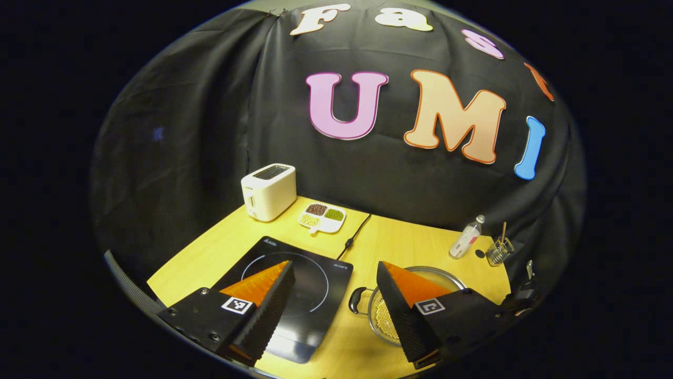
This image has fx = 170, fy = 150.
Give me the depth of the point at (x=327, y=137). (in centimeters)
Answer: 57.5 centimeters.
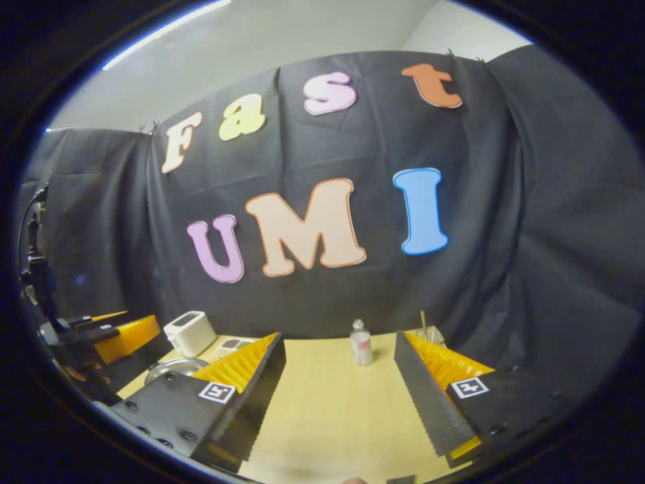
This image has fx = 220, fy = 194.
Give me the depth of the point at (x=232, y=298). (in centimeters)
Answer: 84.1 centimeters.
